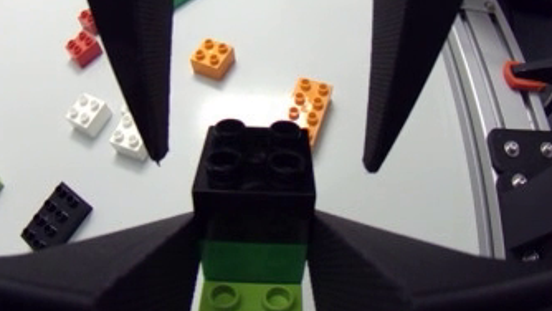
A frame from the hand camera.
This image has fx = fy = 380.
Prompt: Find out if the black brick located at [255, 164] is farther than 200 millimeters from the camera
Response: no

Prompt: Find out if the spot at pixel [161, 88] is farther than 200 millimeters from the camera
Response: no

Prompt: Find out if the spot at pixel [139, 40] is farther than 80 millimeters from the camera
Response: yes

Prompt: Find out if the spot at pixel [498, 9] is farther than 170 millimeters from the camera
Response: yes

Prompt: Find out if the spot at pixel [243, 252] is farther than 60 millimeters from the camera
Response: yes

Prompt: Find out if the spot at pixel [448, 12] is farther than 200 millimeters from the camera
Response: no

